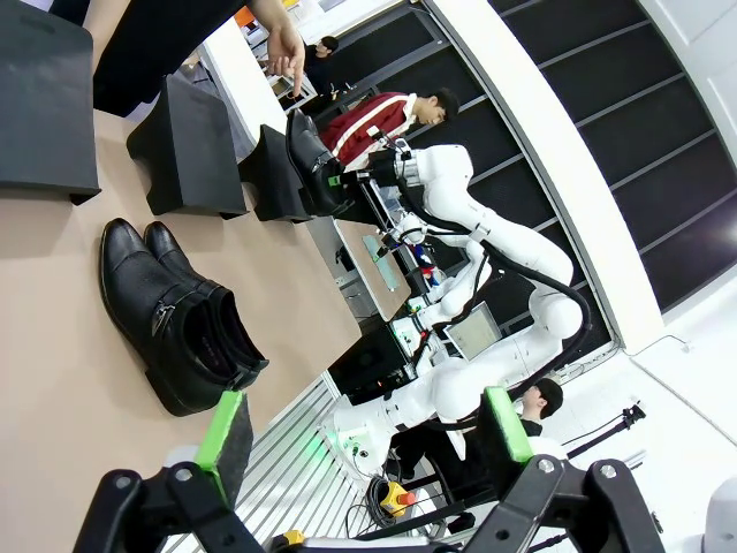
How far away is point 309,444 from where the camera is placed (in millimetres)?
953

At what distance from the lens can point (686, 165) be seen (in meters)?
3.61

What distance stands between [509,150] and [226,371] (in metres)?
4.61

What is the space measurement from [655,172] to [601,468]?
4.98 m

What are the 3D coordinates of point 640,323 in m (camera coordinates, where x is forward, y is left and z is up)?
(3.990, -3.068, -0.452)

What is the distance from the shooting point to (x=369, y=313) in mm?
2518

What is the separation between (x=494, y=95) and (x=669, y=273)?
2.85 m

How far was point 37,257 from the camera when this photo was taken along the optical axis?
1.179ft

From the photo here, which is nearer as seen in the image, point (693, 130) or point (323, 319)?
point (323, 319)

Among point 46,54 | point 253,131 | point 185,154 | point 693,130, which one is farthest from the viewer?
point 693,130

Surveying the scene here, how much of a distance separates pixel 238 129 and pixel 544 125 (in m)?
3.86

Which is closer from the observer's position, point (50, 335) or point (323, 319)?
point (50, 335)

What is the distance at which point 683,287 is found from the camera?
382.7 centimetres

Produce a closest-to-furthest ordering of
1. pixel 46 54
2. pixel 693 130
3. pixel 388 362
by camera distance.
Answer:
1. pixel 46 54
2. pixel 388 362
3. pixel 693 130

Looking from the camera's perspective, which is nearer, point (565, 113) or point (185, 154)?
point (185, 154)

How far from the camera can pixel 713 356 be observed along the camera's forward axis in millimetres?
2751

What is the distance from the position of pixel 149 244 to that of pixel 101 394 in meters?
0.24

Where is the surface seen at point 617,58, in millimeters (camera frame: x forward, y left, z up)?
(3659, -2843, 2555)

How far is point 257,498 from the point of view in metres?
0.69

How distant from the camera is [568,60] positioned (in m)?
3.84

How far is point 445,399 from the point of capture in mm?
966

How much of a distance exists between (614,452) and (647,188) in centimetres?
284.2

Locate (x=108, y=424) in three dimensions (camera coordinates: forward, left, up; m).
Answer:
(0.362, 0.271, -0.148)
